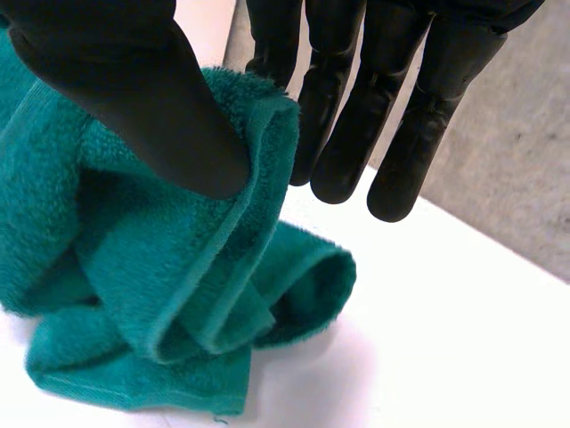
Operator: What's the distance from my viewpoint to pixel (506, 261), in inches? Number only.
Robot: 20.0
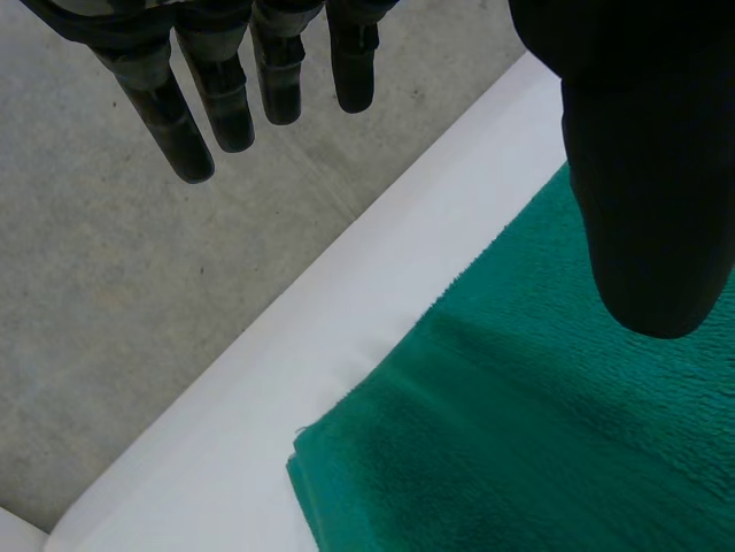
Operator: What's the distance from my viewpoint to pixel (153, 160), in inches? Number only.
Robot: 22.8
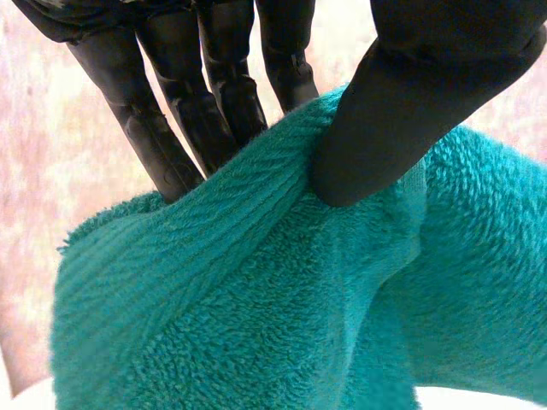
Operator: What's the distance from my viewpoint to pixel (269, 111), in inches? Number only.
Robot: 24.8
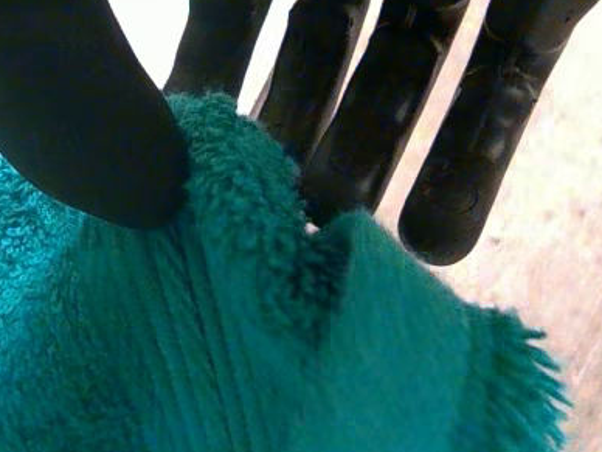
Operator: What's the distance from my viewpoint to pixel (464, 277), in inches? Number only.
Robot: 28.0
